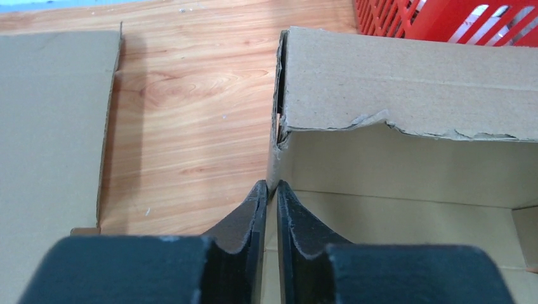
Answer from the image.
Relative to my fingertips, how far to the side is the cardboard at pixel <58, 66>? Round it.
Left 25 centimeters
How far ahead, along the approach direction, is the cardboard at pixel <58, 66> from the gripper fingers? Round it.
About 20 centimeters
